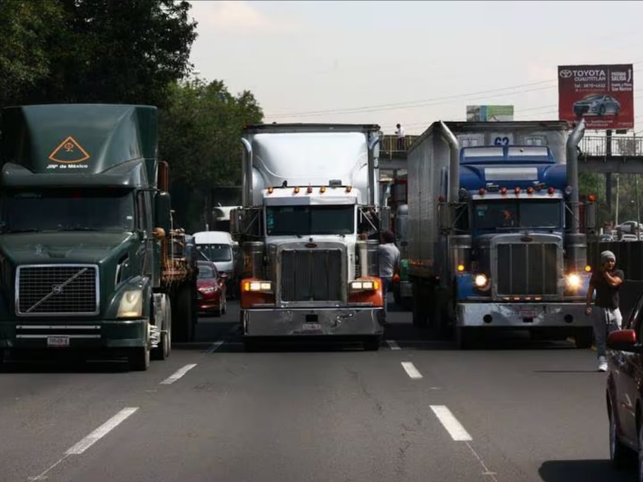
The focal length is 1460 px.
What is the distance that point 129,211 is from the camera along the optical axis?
876 inches

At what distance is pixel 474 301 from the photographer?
2577cm

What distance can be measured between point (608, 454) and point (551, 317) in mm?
13483

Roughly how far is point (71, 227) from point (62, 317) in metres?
1.68

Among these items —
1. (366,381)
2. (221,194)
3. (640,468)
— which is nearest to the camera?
(640,468)

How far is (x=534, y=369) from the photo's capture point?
71.2 feet

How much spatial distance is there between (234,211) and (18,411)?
399 inches

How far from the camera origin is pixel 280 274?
2521 cm

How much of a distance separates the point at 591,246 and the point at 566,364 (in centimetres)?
2022

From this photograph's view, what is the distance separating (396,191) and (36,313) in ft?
64.5

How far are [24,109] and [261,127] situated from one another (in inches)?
210

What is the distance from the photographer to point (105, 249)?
69.6ft

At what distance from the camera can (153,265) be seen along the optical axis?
23.4m

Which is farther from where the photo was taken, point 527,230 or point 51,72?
point 51,72

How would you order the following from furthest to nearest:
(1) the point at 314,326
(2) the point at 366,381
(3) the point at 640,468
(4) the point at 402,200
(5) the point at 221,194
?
(5) the point at 221,194 → (4) the point at 402,200 → (1) the point at 314,326 → (2) the point at 366,381 → (3) the point at 640,468

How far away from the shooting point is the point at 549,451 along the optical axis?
12360mm

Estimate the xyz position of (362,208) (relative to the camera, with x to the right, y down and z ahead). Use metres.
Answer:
(0.72, -0.58, 25.97)

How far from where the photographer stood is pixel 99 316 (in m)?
21.0

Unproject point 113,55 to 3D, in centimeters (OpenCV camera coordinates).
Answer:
(-662, -591, 4643)

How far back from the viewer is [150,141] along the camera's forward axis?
2356cm

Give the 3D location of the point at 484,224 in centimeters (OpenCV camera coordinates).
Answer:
(299, -30, 2668)

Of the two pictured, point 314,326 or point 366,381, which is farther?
point 314,326

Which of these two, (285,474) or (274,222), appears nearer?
(285,474)
